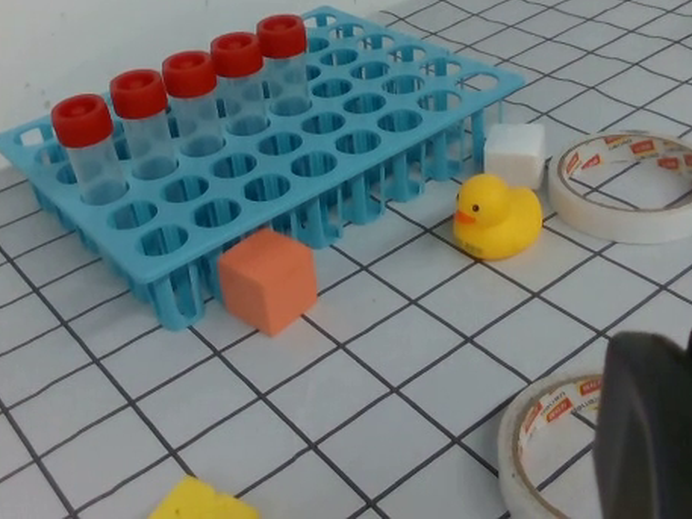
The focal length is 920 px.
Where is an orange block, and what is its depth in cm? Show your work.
Pixel: (267, 276)
Edges: (229, 309), (309, 249)
Span in pixels = sqrt((309 - 229)**2 + (309 - 249)**2) = 100 px
True span ~ 5.2 cm
Depth = focal length * true span / span in pixels = 920 * 5.2 / 100 = 47.8 cm
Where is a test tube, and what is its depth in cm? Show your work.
Pixel: (82, 124)
Edges: (73, 96), (108, 201)
Span in pixels = sqrt((108 - 73)**2 + (201 - 96)**2) = 111 px
True span ~ 5.8 cm
Depth = focal length * true span / span in pixels = 920 * 5.8 / 111 = 48.1 cm
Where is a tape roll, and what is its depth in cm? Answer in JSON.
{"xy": [610, 223], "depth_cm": 49.0}
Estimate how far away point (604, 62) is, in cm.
67.6
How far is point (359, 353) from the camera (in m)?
0.438
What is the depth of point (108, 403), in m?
0.426
